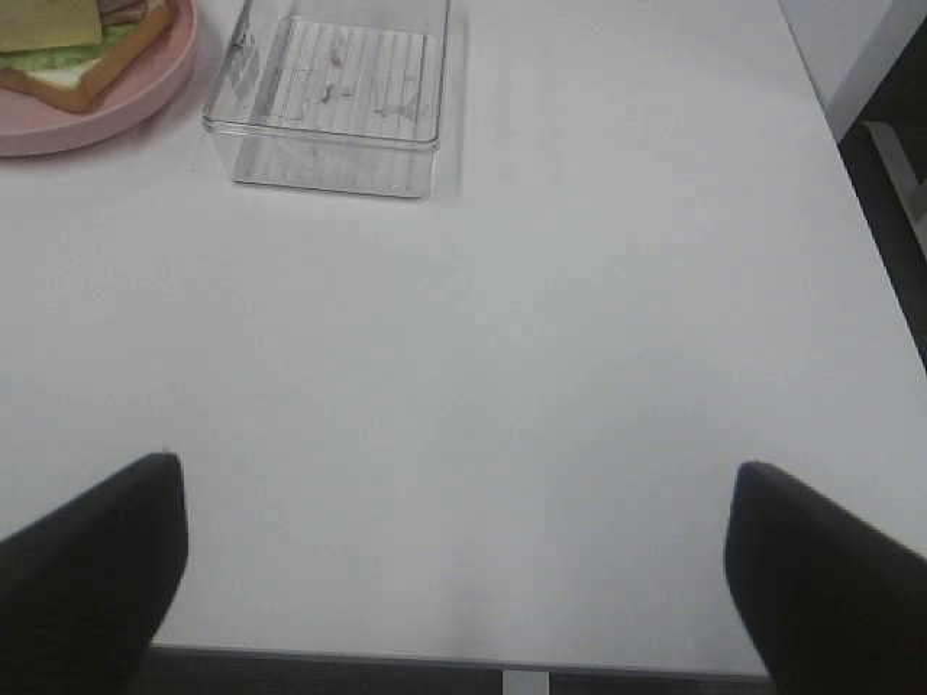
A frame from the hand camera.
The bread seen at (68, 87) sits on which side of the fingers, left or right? left
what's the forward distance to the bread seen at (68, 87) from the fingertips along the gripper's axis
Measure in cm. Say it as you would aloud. thirty-six centimetres
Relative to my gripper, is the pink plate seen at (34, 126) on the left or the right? left
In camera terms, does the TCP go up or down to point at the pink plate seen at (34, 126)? up
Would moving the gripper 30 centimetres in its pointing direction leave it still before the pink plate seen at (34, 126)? yep
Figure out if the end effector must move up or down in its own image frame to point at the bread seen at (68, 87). up
